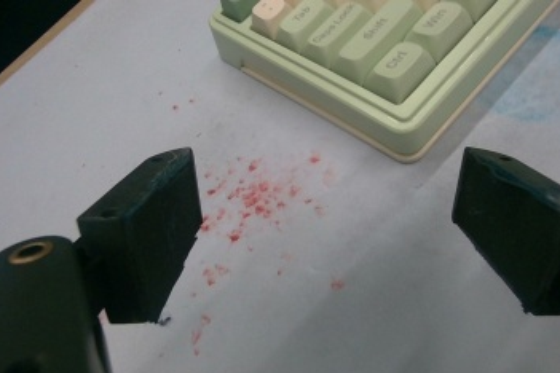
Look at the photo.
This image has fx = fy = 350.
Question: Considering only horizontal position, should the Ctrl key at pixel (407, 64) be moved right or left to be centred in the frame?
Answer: left

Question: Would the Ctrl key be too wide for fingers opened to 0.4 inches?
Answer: yes

